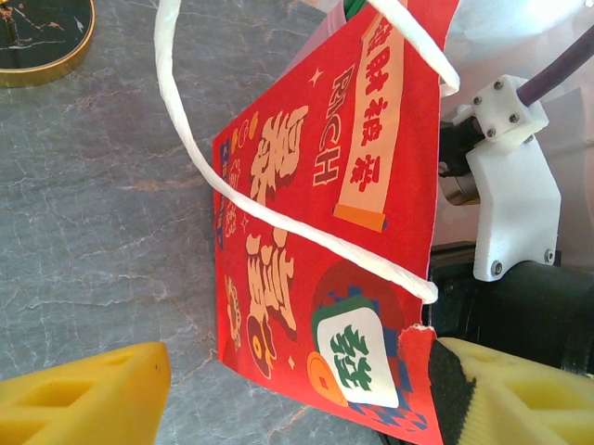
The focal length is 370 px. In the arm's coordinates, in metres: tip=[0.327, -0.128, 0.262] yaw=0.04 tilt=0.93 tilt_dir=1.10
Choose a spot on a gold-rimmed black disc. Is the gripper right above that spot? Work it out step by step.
Gold-rimmed black disc: pixel (46, 34)
Where the gripper would land: (132, 349)
Gap right in the image: about -0.103 m
Gap up in the image: about 0.252 m
Image right, in the arm's axes = (cos(yaw), sin(yaw)) = (cos(0.04), sin(0.04)) = (0.999, 0.040)
Image up, in the arm's axes = (-sin(yaw), cos(yaw)) = (-0.040, 0.999)
Move = gap right * image right + gap up * image up = -0.103 * (0.999, 0.040) + 0.252 * (-0.040, 0.999) = (-0.113, 0.248) m
Target = tip + move = (0.327, -0.128) + (-0.113, 0.248) = (0.214, 0.120) m
Length of the move = sqrt((-0.113)^2 + 0.248^2) = 0.273 m
Lined up (within 0.02 m)? 0.273 >= 0.02, so no
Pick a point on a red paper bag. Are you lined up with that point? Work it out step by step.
Red paper bag: pixel (298, 292)
Where the gripper would land: (132, 349)
Gap right in the image: about 0.041 m
Gap up in the image: about 0.027 m
Image right, in the arm's axes = (cos(yaw), sin(yaw)) = (cos(0.04), sin(0.04)) = (0.999, 0.040)
Image up, in the arm's axes = (-sin(yaw), cos(yaw)) = (-0.040, 0.999)
Move = gap right * image right + gap up * image up = 0.041 * (0.999, 0.040) + 0.027 * (-0.040, 0.999) = (0.040, 0.029) m
Target = tip + move = (0.327, -0.128) + (0.040, 0.029) = (0.367, -0.099) m
Length of the move = sqrt(0.040^2 + 0.029^2) = 0.049 m
Lined up (within 0.02 m)? 0.049 >= 0.02, so no
